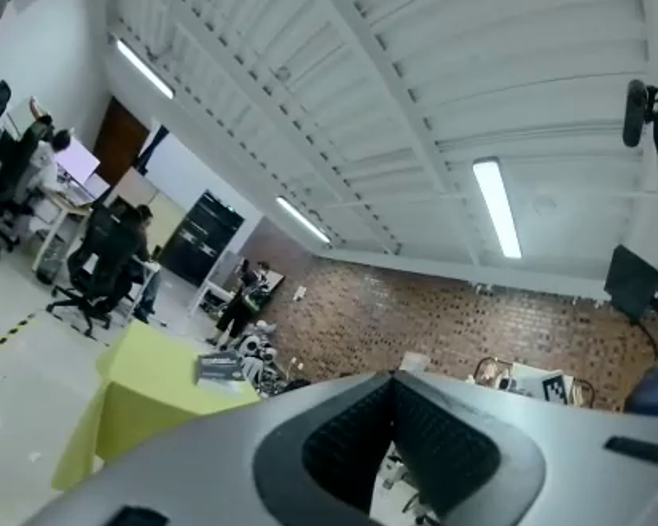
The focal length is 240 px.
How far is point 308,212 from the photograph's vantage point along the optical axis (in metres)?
4.78

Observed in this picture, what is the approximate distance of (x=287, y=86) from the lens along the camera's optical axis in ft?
7.24

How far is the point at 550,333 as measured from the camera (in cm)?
174.4

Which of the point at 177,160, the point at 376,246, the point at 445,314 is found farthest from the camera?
the point at 177,160

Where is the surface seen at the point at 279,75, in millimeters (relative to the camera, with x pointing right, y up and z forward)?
(-594, 1886, 2122)

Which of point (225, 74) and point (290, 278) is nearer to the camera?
point (225, 74)

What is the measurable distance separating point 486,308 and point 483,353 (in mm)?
541

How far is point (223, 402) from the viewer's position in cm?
82.4

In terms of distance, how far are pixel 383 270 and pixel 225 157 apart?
11.439 feet

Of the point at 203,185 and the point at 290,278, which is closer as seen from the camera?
the point at 290,278

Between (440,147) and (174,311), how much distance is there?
4978mm

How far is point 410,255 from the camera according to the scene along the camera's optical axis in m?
3.87

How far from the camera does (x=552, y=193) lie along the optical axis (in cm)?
147.1

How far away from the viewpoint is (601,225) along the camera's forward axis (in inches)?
51.79

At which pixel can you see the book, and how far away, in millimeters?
(222, 368), 1005 millimeters

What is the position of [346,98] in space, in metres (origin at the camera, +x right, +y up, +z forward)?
(0.100, 1.530, 1.971)

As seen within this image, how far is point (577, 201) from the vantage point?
1340 millimetres

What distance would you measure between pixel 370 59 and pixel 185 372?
202.3 centimetres
